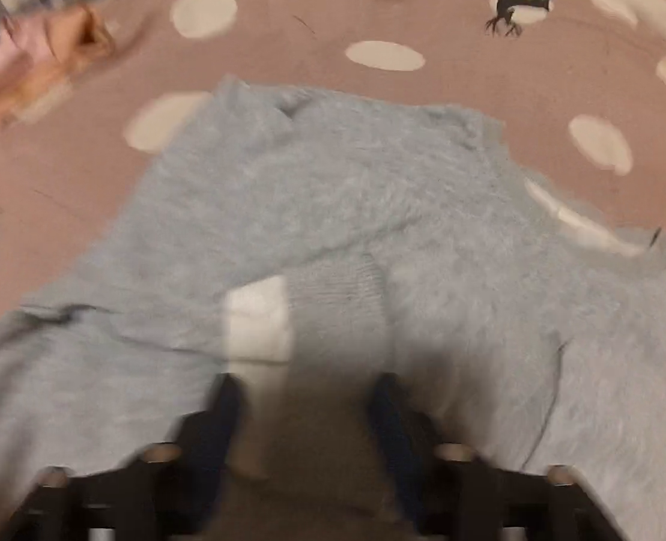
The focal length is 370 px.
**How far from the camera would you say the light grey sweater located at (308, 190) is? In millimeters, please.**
173 mm.

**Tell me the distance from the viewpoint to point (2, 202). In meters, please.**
Approximately 0.175 m.

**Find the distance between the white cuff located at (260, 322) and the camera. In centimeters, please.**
13.4 cm or so.

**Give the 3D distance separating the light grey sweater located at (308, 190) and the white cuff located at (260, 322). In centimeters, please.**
About 7.1 cm, straight-line.

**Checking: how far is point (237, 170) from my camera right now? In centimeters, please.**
I'd estimate 17.8 cm.

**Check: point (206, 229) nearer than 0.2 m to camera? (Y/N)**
Y

